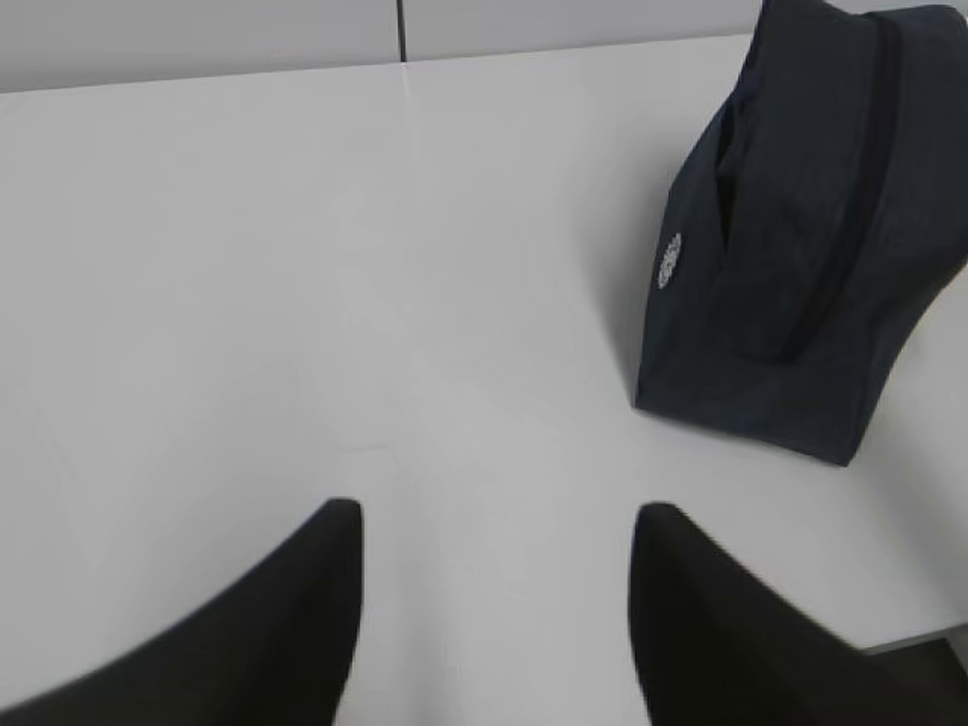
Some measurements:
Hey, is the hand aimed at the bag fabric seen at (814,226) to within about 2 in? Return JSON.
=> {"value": false}
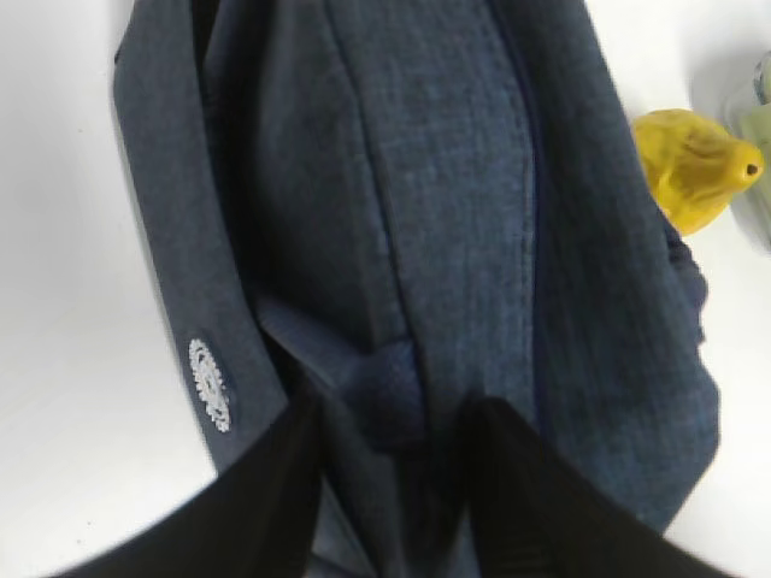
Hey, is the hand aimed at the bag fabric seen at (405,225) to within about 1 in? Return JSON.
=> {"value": false}
